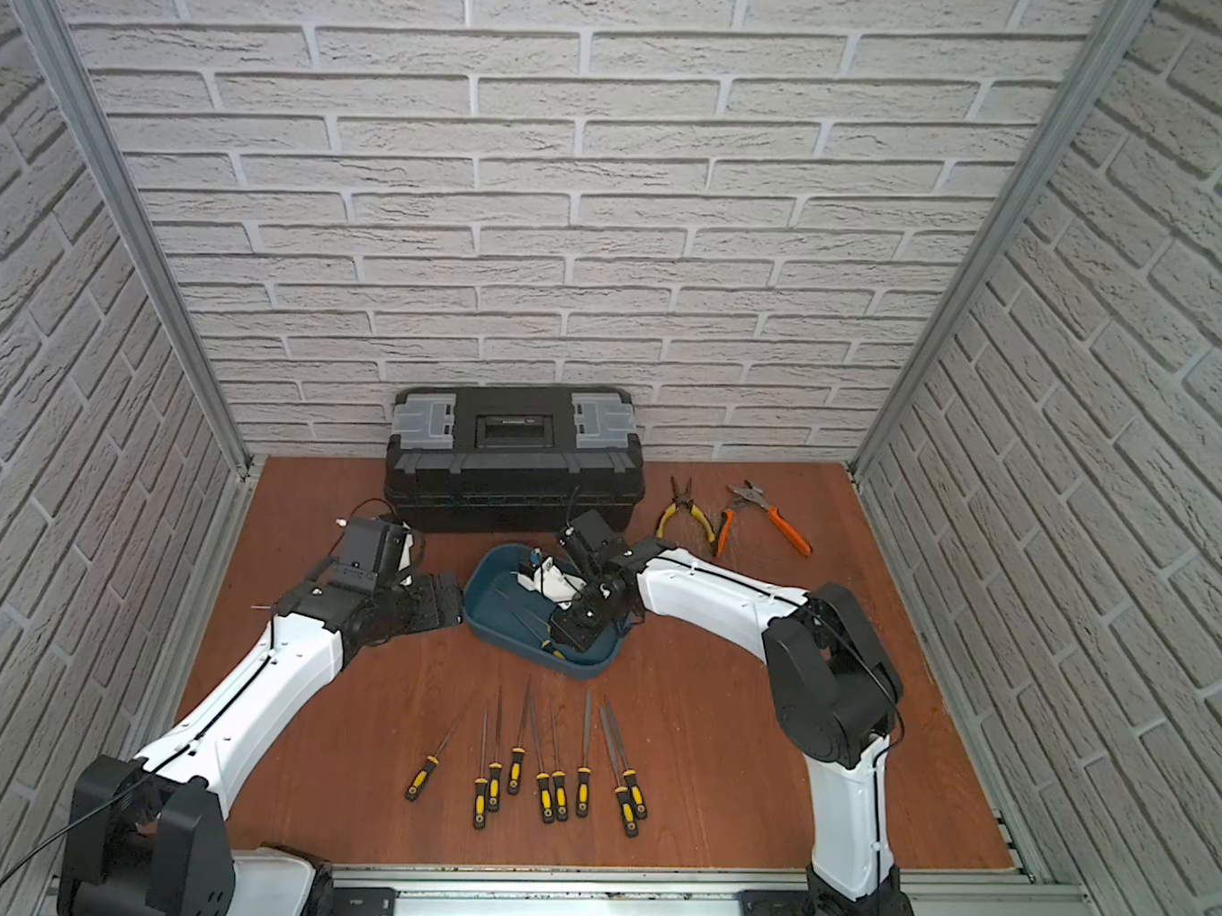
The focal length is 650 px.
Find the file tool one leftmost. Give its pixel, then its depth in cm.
(415, 790), 84.6 cm
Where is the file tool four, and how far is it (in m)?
(519, 750), 0.880 m
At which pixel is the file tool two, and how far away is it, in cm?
(481, 785), 85.2 cm
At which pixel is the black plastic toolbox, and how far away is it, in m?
(461, 459), 0.995 m
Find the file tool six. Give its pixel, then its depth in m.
(559, 812), 0.824 m
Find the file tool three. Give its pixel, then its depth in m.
(495, 768), 0.862 m
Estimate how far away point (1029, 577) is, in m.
0.857
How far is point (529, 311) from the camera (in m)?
1.028
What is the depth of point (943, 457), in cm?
104.0
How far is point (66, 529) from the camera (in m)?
0.788
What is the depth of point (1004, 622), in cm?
90.3
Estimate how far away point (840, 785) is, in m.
0.572
